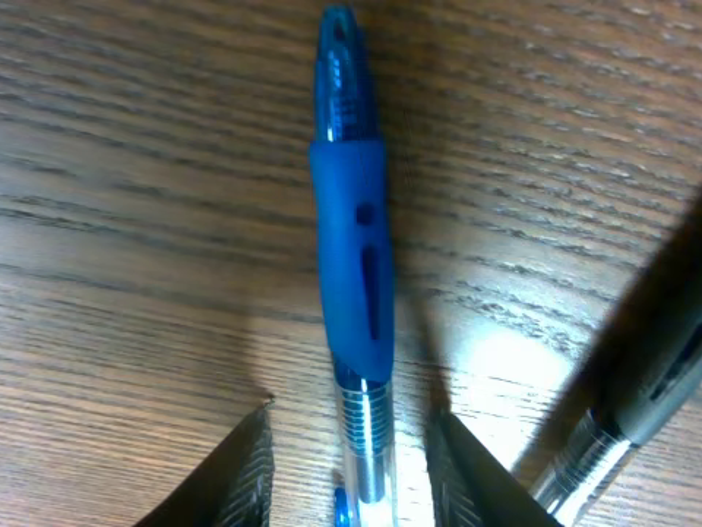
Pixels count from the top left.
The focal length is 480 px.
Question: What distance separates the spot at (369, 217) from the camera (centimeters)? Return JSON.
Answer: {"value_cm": 7.0}

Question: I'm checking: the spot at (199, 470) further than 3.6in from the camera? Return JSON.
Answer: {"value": false}

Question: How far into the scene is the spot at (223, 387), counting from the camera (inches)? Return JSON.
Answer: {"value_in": 3.7}

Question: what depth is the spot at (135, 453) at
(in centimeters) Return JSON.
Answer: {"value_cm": 10.2}

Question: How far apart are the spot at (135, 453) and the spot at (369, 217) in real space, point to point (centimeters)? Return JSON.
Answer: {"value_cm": 7.5}

